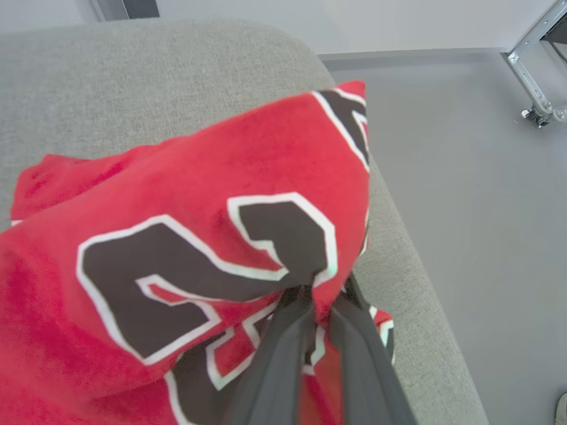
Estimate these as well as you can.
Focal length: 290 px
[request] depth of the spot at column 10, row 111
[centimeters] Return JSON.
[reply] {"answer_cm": 21.6}
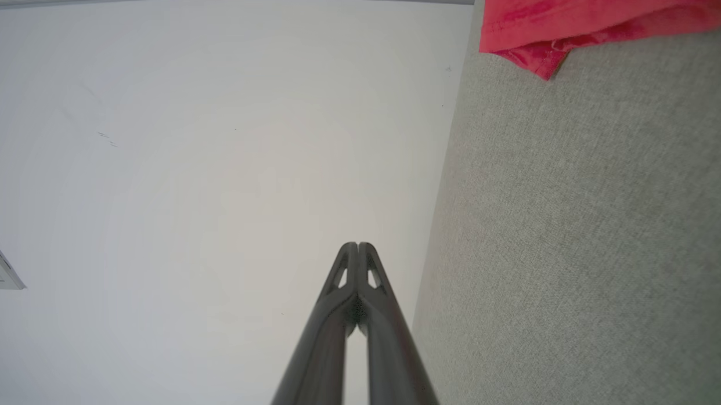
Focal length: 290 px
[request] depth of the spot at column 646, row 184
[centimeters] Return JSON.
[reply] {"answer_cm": 11.7}
